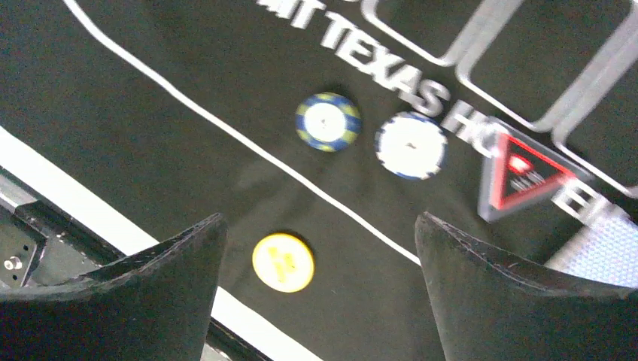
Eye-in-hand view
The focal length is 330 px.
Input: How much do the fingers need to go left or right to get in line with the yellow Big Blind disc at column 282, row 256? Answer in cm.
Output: left 3.2
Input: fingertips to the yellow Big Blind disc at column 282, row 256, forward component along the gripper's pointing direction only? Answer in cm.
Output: 4.3
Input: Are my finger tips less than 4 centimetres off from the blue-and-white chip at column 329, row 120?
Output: No
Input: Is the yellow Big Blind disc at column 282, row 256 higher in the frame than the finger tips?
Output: No
